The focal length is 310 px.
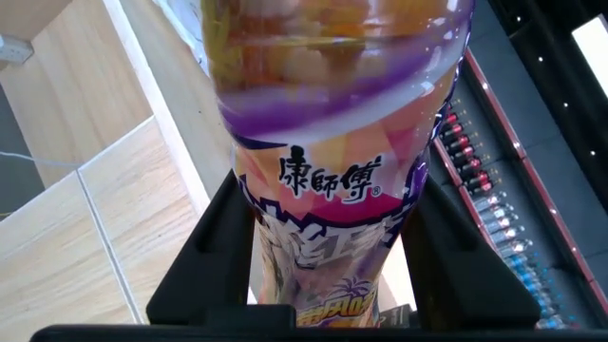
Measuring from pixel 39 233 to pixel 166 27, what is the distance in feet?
1.025

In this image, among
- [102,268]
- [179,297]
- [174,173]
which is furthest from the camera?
[102,268]

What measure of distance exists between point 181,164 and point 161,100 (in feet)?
0.229

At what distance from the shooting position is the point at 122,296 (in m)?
0.354

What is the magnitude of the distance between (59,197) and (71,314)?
0.149 m

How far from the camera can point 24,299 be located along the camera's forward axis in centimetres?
43.2

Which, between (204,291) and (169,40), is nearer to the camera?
(204,291)

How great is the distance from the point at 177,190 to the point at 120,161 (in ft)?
0.271

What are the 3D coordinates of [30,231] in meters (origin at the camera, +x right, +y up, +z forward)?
(-0.357, -0.076, 0.413)

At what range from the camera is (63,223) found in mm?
384

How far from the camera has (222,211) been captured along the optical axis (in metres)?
0.092

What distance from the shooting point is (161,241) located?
1.060ft

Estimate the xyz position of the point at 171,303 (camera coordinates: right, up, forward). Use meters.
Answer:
(-0.028, -0.028, 0.067)

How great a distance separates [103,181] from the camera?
34.9 centimetres

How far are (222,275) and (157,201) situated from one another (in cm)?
27.9

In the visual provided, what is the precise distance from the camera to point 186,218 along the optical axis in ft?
1.009

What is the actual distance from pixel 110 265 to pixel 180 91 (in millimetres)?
213

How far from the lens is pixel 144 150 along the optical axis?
0.320 meters

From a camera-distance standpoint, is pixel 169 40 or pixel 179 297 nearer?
pixel 179 297

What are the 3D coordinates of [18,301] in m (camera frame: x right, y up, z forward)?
(-0.394, -0.178, 0.438)

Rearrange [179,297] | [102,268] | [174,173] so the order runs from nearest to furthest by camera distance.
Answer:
[179,297]
[174,173]
[102,268]

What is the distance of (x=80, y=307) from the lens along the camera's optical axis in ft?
1.266

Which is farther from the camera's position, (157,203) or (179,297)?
(157,203)
